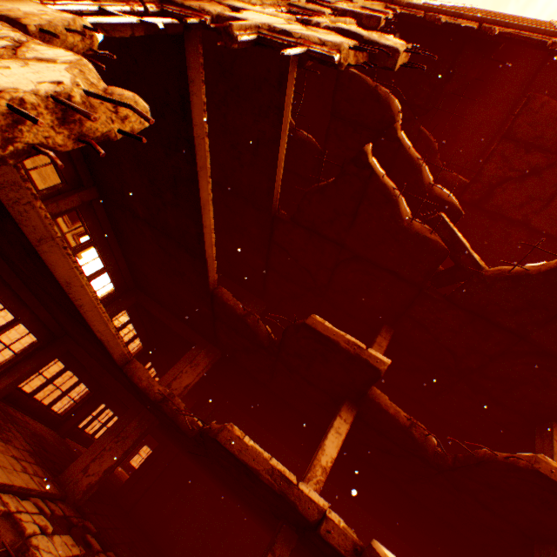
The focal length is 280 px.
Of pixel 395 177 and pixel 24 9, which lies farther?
pixel 395 177

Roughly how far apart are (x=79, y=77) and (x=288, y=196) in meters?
11.5

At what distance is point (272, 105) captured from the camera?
7.07 metres

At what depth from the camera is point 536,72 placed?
400 inches

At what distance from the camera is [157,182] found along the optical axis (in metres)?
6.63

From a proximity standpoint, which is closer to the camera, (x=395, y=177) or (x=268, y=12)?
(x=268, y=12)

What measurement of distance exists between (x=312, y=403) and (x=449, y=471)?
3778 millimetres

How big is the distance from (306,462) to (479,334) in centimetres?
983

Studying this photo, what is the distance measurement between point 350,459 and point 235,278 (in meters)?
8.40

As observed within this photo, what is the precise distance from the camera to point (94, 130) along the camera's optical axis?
114 cm

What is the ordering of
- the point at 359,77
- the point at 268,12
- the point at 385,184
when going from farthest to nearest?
the point at 359,77
the point at 385,184
the point at 268,12

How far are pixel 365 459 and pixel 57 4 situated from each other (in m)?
11.8

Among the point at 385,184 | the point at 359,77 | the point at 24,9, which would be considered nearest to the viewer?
the point at 24,9

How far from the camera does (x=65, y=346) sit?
1035cm

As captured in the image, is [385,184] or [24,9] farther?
[385,184]

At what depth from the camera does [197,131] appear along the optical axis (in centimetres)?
509

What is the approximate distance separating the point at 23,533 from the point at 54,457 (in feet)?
17.7

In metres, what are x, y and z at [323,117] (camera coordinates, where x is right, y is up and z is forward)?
(2.00, 7.17, 12.43)

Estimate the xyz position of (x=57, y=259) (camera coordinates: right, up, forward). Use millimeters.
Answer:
(-3268, 276, 4109)

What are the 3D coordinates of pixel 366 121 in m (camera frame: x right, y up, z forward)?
(2.66, 4.74, 8.40)

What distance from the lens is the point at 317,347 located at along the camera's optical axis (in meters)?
6.98

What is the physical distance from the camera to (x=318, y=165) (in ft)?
34.8

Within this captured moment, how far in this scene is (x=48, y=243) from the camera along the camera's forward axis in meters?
3.90
